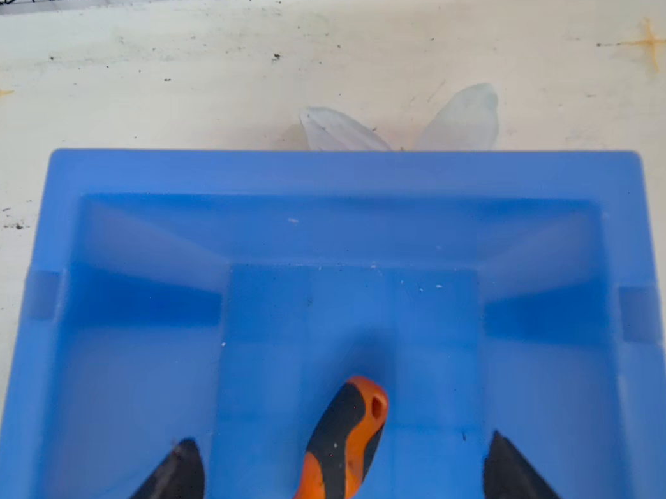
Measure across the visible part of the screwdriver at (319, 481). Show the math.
True size ≈ 2.1 cm
Opposite edges: (301, 474), (352, 496)
Size in the image = √((352 - 301)² + (496 - 474)²) = 56 px
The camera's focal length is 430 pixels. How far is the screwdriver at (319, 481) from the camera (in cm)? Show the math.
Distance = focal length · true size / size in the image = 430 · 2.1 / 56 = 16.1 cm
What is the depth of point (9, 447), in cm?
10.7
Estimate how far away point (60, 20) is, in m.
0.253
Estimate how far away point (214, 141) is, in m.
0.229
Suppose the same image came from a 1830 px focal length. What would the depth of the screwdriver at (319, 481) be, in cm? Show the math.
Distance = focal length · true size / size in the image = 1830 · 2.1 / 56 = 68.6 cm
